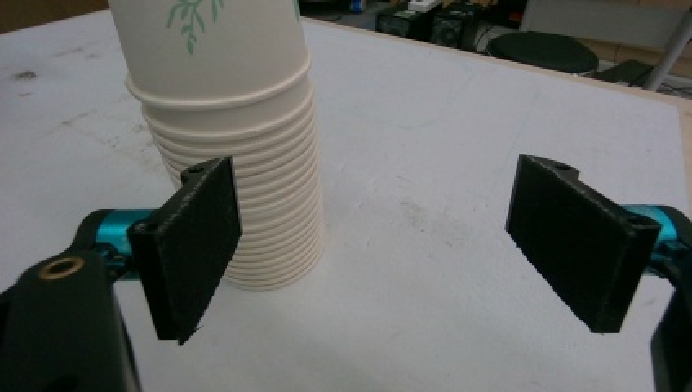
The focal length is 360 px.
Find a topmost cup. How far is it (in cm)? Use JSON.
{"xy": [217, 54], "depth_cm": 11.7}
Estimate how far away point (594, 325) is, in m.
0.076
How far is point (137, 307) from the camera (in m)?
0.185
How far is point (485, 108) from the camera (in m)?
0.342
